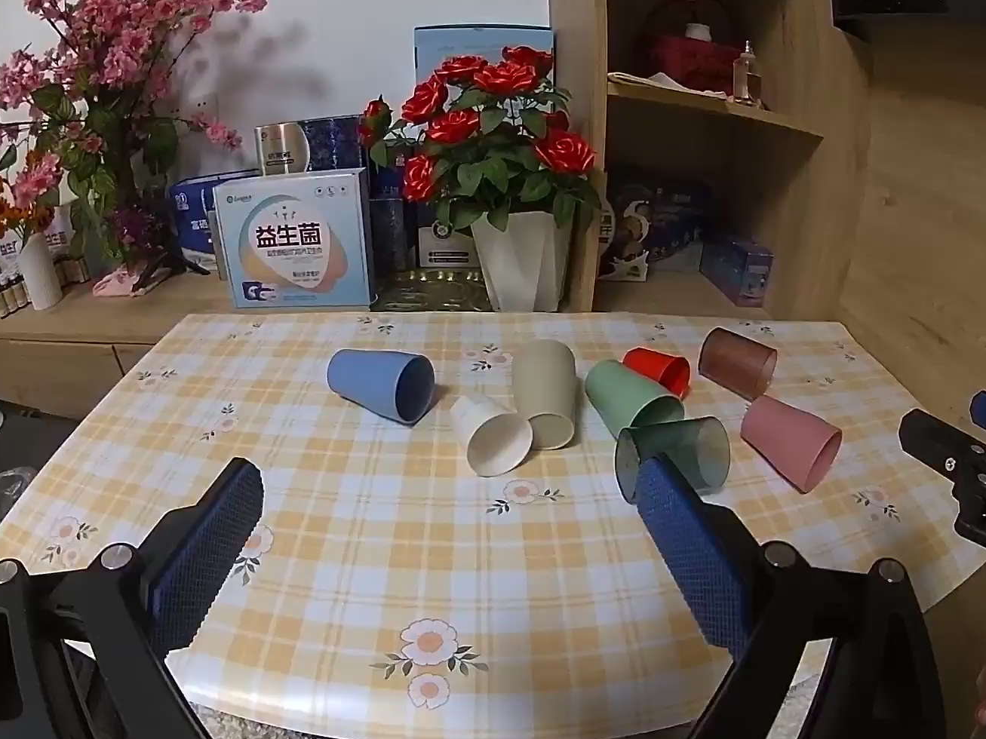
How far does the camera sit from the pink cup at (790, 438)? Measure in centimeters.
35.2 cm
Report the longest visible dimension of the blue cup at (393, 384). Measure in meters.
0.121 m
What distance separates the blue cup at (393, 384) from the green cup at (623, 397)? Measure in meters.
0.226 m
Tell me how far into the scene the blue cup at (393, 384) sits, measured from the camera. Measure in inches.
17.7 in
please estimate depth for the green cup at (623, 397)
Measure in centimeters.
42.6 cm
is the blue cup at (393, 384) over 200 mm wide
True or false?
False
